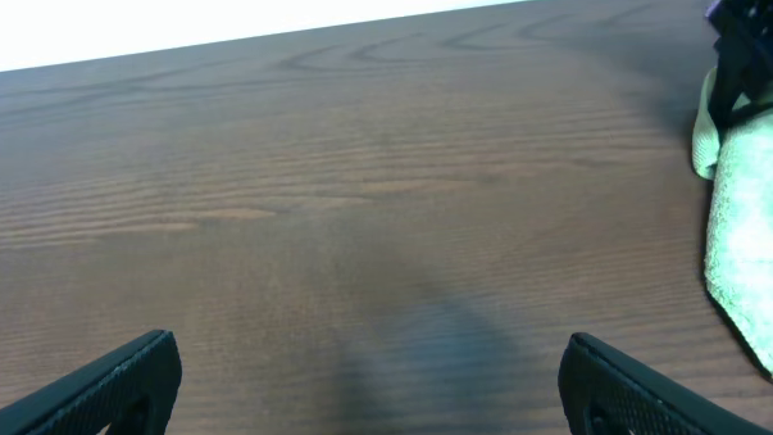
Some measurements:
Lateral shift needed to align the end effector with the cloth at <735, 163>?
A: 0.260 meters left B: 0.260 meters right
B
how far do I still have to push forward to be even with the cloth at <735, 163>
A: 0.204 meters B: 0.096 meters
A
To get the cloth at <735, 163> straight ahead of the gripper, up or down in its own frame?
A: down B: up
A
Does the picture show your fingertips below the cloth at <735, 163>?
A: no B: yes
B
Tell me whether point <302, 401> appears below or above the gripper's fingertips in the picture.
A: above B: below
B
